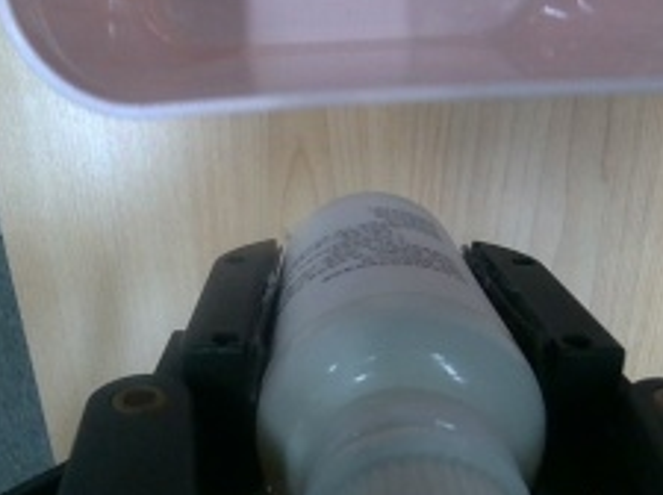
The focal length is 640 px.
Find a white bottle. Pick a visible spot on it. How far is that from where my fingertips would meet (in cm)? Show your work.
Where the fingertips would meet: pixel (359, 305), depth ≈ 11.2 cm
White bottle: pixel (402, 405), depth ≈ 6.4 cm
Forward = object depth - fingertip depth = 6.4 - 11.2 = -4.8 cm
Right of the fingertips ≈ 0.1 cm
Down from the fingertips ≈ 0.7 cm
Straight-line distance = sqrt(forward^2 + right^2 + down^2) = sqrt((-4.8)^2 + 0.1^2 + 0.7^2) = 4.9 cm
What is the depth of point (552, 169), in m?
0.269
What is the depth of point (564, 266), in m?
0.286
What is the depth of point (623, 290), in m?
0.292
